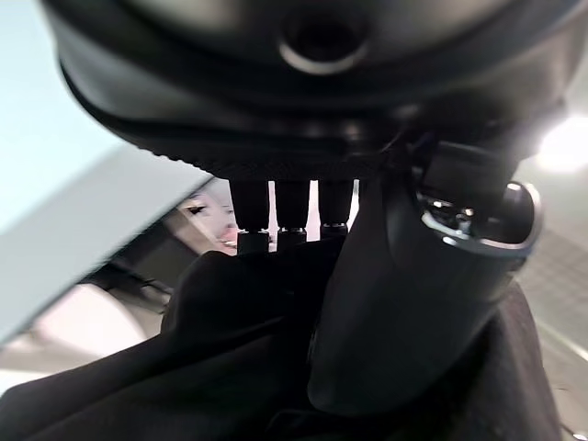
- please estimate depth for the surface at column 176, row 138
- Approximately 65 millimetres.
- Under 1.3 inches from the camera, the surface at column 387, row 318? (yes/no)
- no
